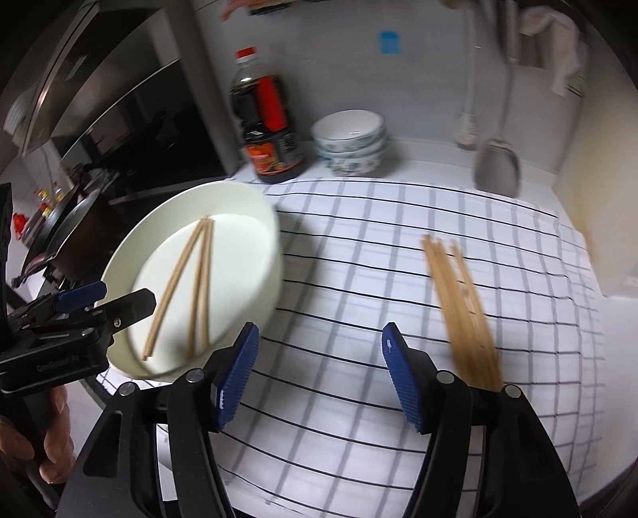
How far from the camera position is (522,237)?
275 mm

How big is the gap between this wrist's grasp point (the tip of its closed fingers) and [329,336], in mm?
129

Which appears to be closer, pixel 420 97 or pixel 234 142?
pixel 420 97

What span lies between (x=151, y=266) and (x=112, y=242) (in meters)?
0.129

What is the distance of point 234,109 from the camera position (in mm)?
328

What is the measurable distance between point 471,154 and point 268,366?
0.490 m

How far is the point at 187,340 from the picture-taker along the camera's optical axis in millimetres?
246

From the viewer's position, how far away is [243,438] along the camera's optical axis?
0.194 meters

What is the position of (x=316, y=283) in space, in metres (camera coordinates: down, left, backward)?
(0.014, 0.005, -0.294)

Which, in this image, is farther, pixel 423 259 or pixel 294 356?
pixel 423 259

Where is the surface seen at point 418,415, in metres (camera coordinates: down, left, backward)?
(0.047, -0.032, -0.066)

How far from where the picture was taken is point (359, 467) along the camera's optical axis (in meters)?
0.168

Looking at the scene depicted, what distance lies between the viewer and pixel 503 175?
294 millimetres

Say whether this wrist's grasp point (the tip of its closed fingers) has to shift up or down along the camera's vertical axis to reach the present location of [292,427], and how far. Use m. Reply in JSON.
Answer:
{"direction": "down", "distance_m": 0.112}

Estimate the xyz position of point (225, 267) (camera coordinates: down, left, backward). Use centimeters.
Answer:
(-0.5, 12.3, -30.1)

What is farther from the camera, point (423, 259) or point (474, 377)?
point (423, 259)

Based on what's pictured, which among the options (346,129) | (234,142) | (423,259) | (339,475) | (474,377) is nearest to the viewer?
(339,475)

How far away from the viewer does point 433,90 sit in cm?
30.3

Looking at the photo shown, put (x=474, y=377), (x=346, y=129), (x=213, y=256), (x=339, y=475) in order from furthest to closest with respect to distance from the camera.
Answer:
(x=346, y=129) > (x=213, y=256) > (x=474, y=377) > (x=339, y=475)

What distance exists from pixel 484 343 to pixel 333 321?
17.0cm

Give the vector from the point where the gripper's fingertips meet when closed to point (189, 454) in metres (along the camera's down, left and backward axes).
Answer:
(0.011, 0.035, 0.085)

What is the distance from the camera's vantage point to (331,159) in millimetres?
359

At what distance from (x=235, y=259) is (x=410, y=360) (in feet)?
0.875

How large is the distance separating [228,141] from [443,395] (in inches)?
21.94

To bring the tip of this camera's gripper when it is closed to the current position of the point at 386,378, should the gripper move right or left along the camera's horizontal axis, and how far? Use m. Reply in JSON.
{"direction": "right", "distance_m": 0.063}

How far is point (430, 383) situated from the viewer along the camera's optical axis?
7.4 cm

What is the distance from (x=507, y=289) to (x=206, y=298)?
37.3cm
